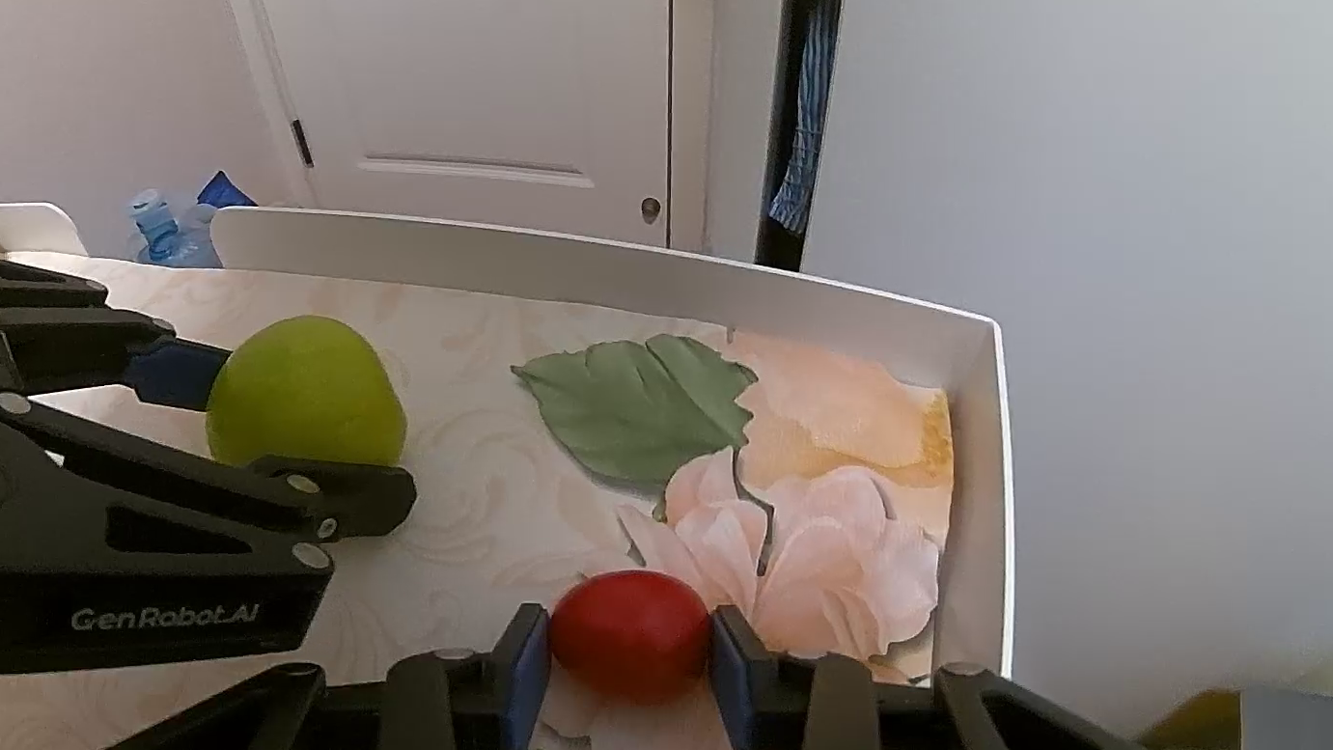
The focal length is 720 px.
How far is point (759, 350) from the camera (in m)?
0.20
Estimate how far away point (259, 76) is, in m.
1.12
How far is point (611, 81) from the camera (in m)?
1.02
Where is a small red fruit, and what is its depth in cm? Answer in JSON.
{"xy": [631, 636], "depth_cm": 12.9}
